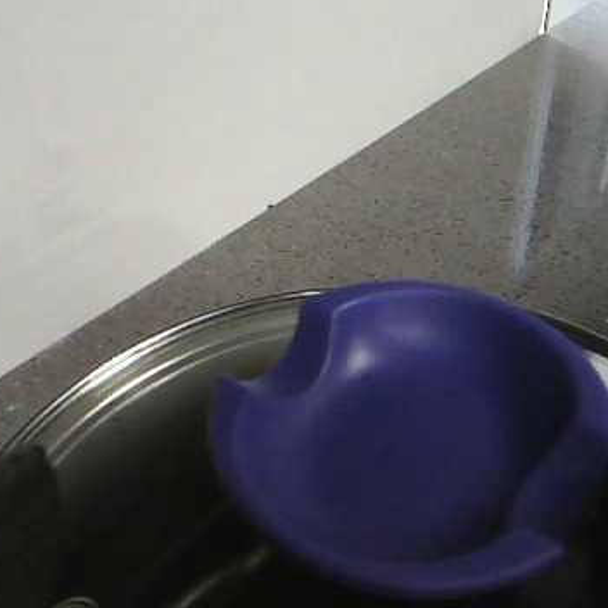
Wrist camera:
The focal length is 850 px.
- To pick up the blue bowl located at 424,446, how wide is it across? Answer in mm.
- 55 millimeters
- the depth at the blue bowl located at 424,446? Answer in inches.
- 5.2 inches
